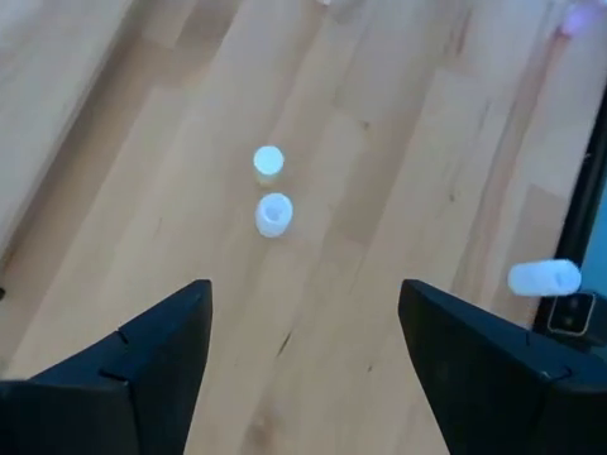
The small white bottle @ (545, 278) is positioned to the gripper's right.
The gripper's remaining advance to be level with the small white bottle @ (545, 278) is 25 centimetres.
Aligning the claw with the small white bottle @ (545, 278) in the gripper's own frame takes 25 centimetres right and 12 centimetres down.
